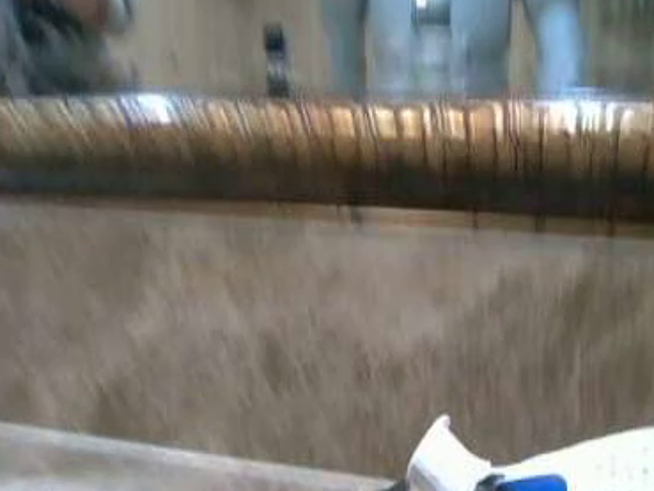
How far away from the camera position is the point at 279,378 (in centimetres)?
37.8

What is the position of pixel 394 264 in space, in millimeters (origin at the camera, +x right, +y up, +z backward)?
(41, -9, -346)

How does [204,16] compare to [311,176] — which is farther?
[204,16]

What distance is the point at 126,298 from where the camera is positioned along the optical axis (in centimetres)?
41.5

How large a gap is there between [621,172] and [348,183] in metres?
0.154

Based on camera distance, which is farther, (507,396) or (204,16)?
(204,16)

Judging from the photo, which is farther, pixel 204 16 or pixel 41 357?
pixel 204 16

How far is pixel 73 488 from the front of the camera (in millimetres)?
377

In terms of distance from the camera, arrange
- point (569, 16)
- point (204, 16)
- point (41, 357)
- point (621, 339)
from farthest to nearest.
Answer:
point (204, 16) > point (569, 16) > point (41, 357) > point (621, 339)

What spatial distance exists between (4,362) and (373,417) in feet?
0.928

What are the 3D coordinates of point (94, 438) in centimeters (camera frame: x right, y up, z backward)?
(-16.5, -10.6, -43.4)

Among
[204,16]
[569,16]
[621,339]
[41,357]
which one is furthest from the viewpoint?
[204,16]

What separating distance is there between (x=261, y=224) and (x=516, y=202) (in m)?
0.158

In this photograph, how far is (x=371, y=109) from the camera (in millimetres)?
335

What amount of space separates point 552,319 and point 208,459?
9.40 inches

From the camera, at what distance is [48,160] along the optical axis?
16.51 inches

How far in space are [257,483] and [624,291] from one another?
0.784 feet

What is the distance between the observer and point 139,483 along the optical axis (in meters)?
0.379

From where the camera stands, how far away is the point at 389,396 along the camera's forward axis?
0.352m

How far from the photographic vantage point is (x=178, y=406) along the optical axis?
1.336 ft

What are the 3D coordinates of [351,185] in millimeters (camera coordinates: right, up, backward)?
(16, 26, -349)

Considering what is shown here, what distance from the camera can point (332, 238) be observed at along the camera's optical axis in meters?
0.359

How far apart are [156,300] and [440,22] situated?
81.9 cm
